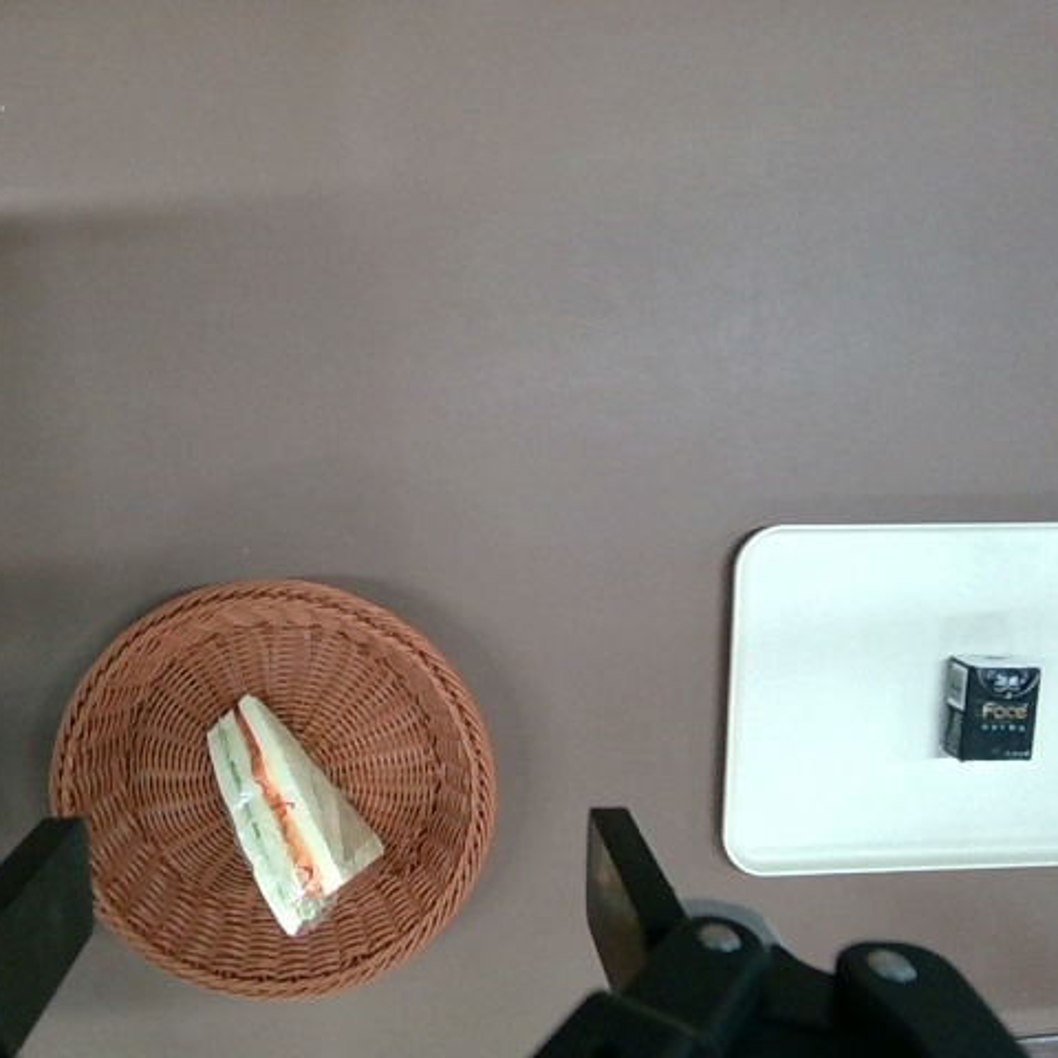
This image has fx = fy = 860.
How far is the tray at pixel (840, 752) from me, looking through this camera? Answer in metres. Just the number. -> 0.633
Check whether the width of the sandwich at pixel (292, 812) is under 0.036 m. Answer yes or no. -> no
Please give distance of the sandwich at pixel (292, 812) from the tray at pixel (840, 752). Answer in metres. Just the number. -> 0.403
